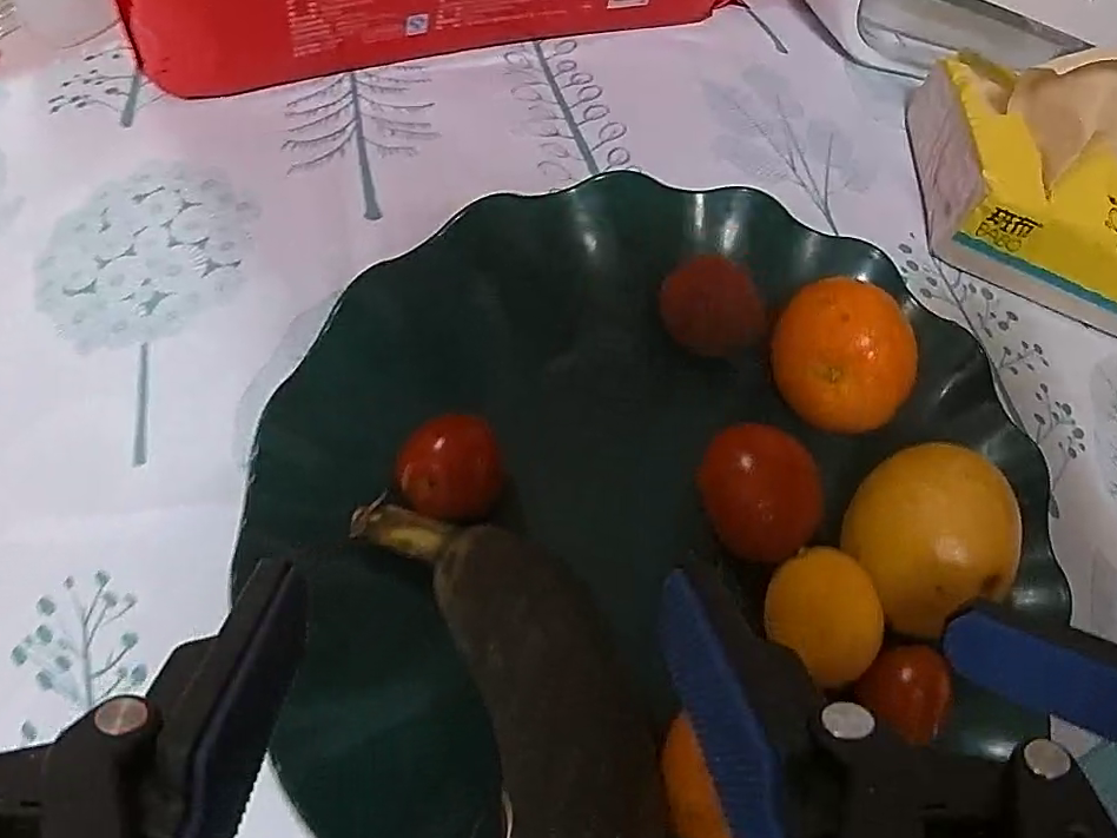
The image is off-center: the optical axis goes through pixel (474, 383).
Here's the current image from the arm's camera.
> Can you work out the 3D position of the long dark brown banana relative to the camera? Please use x right, y down, z forward and give the numbers in centimeters.
(2.0, 7.1, 13.5)
